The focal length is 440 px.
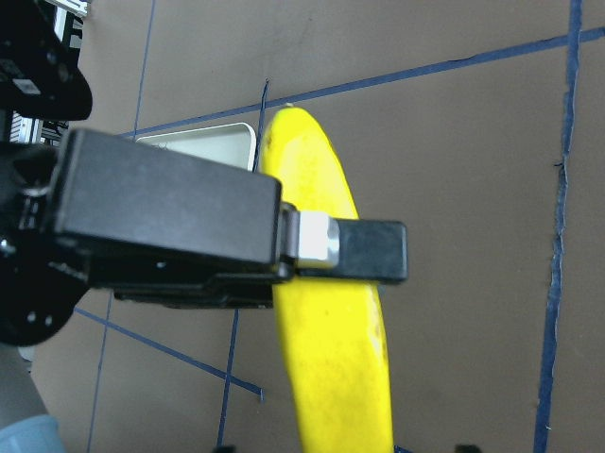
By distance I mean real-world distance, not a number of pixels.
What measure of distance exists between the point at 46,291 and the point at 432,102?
437 mm

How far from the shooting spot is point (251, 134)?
2.107 ft

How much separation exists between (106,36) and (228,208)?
1216 mm

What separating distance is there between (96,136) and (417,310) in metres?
0.41

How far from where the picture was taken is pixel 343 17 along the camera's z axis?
0.56 metres

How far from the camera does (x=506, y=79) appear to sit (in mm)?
411

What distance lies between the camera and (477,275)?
40.5cm

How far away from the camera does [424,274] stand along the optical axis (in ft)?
1.45

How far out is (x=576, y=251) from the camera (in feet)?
1.16

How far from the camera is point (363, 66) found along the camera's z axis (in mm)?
527

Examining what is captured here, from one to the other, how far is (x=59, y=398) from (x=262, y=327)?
0.70m

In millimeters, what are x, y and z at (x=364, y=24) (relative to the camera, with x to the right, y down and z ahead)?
(75, -247, 536)

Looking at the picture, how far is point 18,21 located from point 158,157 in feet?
0.28

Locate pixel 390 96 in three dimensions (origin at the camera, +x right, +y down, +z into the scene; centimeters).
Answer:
(9.9, -14.6, 49.5)

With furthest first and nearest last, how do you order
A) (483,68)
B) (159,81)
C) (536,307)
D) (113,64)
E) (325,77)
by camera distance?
(113,64), (159,81), (325,77), (483,68), (536,307)

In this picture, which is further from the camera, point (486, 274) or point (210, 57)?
point (210, 57)

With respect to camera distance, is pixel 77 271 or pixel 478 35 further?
pixel 478 35

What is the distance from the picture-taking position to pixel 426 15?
1.567 feet

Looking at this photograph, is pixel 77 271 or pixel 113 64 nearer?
pixel 77 271

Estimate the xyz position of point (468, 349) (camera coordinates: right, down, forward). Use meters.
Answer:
(0.152, 0.115, 0.402)

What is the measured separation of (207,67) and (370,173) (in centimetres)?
41.8

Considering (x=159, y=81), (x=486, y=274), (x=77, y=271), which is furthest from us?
(x=159, y=81)

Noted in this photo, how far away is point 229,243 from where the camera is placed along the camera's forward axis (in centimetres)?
8.0
